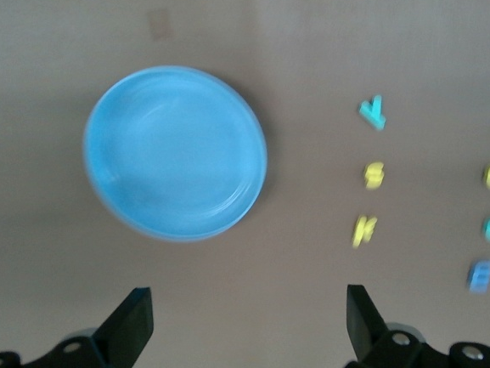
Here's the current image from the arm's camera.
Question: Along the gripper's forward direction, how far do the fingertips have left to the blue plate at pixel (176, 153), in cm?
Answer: About 22.0 centimetres

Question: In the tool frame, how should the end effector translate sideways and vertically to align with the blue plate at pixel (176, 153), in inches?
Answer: Left 3.9 inches; up 2.3 inches

